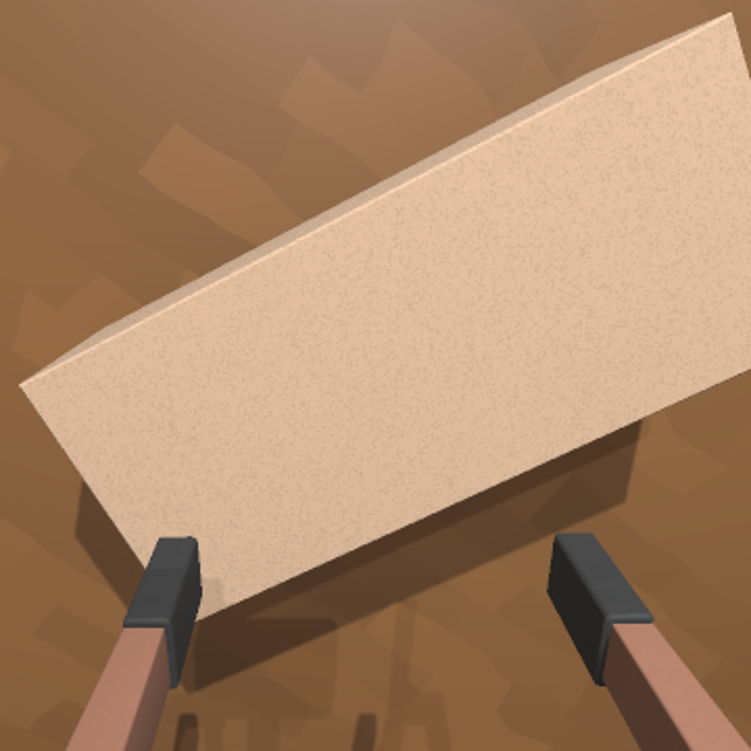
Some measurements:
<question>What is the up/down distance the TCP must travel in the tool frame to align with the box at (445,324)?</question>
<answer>3.3 cm up</answer>
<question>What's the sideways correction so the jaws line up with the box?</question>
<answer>2.4 cm to the right</answer>
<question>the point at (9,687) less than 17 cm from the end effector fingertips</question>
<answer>no</answer>
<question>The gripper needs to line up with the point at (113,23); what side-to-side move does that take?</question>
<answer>8.3 cm to the left</answer>
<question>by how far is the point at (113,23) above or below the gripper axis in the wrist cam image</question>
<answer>12.1 cm up</answer>
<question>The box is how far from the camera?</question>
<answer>about 16.9 cm</answer>
